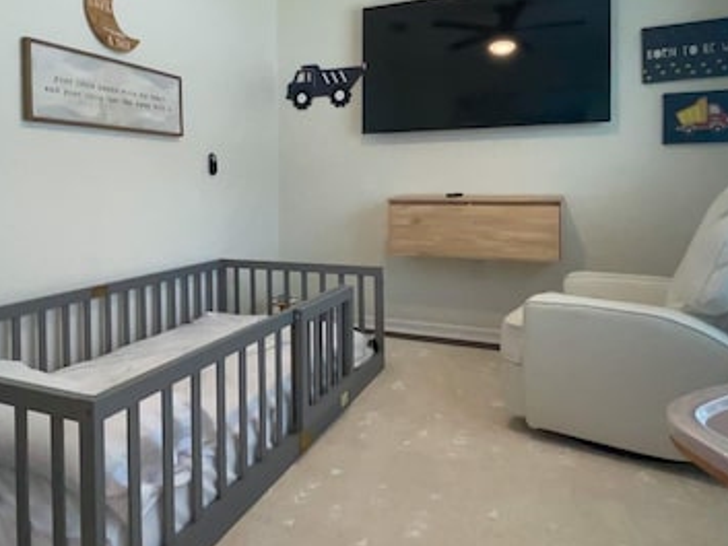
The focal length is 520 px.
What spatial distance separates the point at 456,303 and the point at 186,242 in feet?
5.81

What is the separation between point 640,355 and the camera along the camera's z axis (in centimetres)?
200

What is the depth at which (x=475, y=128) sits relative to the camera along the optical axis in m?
3.30

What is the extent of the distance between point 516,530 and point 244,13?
10.3 feet

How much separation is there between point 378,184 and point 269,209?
82 centimetres

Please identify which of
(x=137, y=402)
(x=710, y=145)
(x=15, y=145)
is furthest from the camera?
(x=710, y=145)

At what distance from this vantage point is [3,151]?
182 centimetres

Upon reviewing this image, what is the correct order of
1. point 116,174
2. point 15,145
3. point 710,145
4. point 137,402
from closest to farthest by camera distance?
point 137,402
point 15,145
point 116,174
point 710,145

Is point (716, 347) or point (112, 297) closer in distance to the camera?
point (716, 347)

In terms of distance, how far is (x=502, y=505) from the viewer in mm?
1817

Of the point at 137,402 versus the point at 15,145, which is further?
the point at 15,145

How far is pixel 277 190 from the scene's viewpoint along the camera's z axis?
379 cm

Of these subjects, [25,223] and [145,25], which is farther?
[145,25]

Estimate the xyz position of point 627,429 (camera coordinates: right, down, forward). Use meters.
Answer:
(0.92, 0.53, 2.08)

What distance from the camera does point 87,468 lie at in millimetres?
1112

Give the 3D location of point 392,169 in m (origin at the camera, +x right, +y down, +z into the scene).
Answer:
(0.18, -0.73, 3.52)

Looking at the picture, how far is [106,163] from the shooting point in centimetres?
228

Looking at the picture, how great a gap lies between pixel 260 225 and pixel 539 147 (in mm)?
1903

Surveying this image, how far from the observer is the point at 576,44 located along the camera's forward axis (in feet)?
9.86

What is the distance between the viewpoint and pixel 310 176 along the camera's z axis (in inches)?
146

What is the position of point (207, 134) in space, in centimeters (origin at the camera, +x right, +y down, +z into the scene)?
(-96, -85, 298)

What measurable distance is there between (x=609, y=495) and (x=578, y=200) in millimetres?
1821

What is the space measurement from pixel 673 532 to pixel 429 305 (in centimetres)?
201
